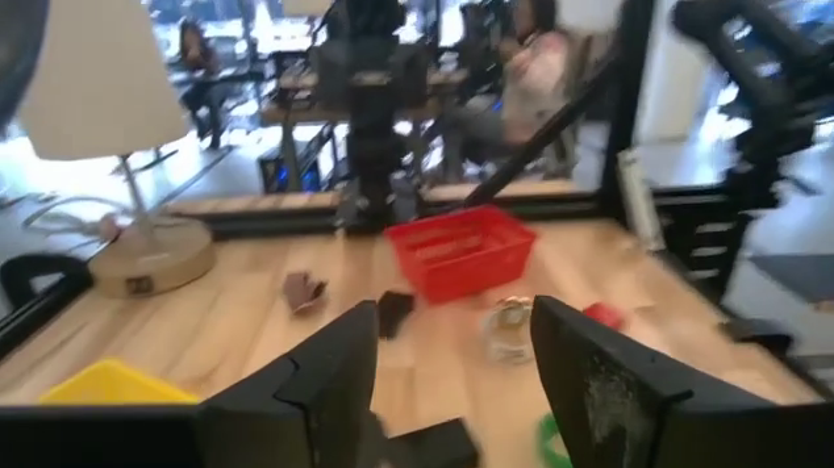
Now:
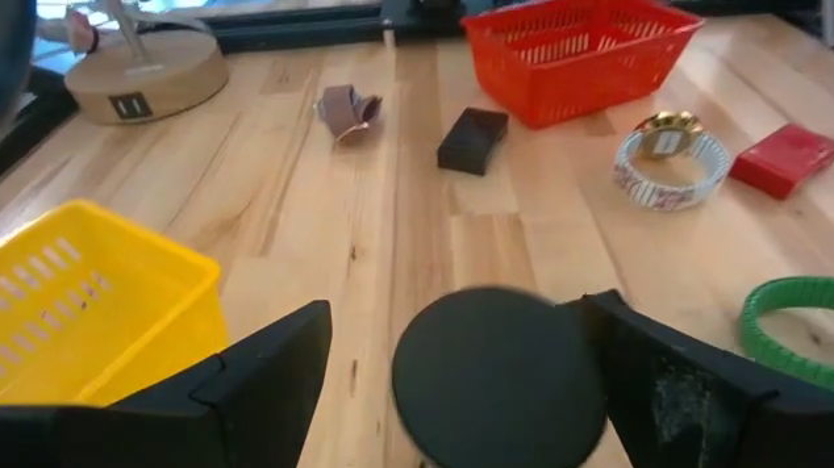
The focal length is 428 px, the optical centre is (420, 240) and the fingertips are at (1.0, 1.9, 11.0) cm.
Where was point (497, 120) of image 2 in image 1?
[406, 300]
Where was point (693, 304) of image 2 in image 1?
[519, 428]
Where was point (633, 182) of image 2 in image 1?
[488, 344]
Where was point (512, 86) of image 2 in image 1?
[417, 276]
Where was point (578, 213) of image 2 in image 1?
[453, 365]
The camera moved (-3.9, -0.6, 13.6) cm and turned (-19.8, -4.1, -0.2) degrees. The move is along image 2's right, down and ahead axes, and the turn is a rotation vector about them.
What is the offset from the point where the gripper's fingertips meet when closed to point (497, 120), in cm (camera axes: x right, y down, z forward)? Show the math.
Same point in image 1: (406, 300)
Lens distortion: small
Corrected for the turn = (406, 300) rotated by (19.8, 4.1, 0.2) degrees = (437, 150)
Shift in x = 437 - 497 = -60 px
Pixels from centre = 437 - 420 = 17 px
Depth = (focal length × move right - pixels from centre × move ahead) / shift = (428 × (-3.9) - 17 × 13.6) / (-60) = (-1669.2 - 231.2) / (-60) = -1900.4 / (-60) = 31.7 cm
Right of the camera = (x - centre x) × depth / focal length = (497 - 420) × 31.7 / 428 = 5.7 cm
Down from the camera = (y - centre y) × depth / focal length = (120 - 240) × 31.7 / 428 = -8.9 cm
From the fingertips = (right, down, depth) - fingertips = (5.7, -8.9, 31.7) - (1.0, 1.9, 11.0) = (4.7, -10.8, 20.7) cm
Between the fingers? no
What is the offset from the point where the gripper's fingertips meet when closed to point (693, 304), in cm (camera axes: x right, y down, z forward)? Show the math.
Same point in image 1: (519, 428)
Lens distortion: small
Corrected for the turn = (519, 428) rotated by (19.8, 4.1, 0.2) degrees = (542, 271)
Shift in x = 542 - 693 = -151 px
Pixels from centre = 542 - 420 = 122 px
Depth = (focal length × move right - pixels from centre × move ahead) / shift = (428 × (-3.9) - 122 × 13.6) / (-151) = (-1669.2 - 1659.2) / (-151) = -3328.4 / (-151) = 22.0 cm
Right of the camera ≈ 14.2 cm
Down from the camera ≈ 3.3 cm
From the fingertips = (right, down, depth) - fingertips = (14.2, 3.3, 22.0) - (1.0, 1.9, 11.0) = (13.2, 1.4, 11.0) cm
Between the fingers? no
